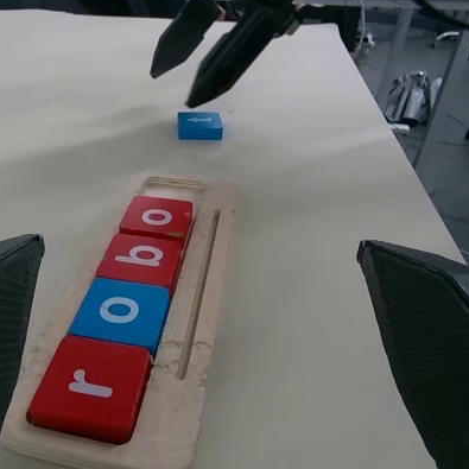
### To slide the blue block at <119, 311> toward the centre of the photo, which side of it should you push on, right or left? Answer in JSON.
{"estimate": "left"}

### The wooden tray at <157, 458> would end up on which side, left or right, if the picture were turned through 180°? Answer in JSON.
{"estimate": "right"}

